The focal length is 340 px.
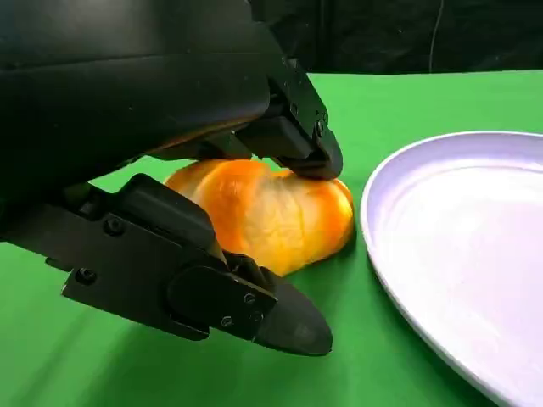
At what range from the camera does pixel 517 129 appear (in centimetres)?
27.5

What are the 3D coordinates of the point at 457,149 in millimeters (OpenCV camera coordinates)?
(122, -37, 223)

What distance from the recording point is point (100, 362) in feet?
0.454

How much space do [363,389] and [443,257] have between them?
0.258 ft

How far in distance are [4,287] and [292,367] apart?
0.519 ft

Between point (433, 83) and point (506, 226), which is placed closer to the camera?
point (506, 226)

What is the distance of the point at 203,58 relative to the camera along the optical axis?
0.235ft

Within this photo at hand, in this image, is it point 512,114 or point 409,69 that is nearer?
point 512,114

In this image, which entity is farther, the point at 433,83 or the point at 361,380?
the point at 433,83

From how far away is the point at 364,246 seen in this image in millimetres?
180

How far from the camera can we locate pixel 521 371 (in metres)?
0.120

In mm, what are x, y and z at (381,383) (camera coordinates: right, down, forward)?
(39, 67, 124)

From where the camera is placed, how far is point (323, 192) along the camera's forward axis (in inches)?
6.16

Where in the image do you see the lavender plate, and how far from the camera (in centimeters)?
[458,247], 17.0 centimeters

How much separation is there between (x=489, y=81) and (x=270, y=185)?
0.355 metres

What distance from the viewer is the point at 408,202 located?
0.643 feet

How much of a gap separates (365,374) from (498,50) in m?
0.784

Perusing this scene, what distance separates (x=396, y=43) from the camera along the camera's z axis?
0.729m
